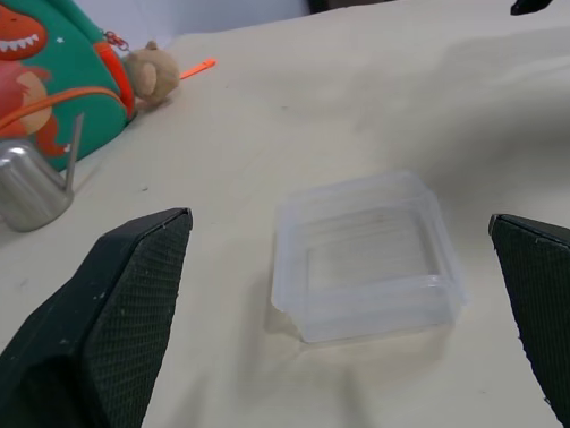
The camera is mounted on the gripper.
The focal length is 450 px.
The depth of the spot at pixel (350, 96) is 48cm.
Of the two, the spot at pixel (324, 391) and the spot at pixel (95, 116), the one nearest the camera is the spot at pixel (324, 391).
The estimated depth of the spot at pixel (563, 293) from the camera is 7cm.
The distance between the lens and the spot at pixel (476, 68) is 45cm.
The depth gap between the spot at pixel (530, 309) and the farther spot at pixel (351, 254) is 21cm.
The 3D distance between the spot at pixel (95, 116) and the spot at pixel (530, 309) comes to 55cm.
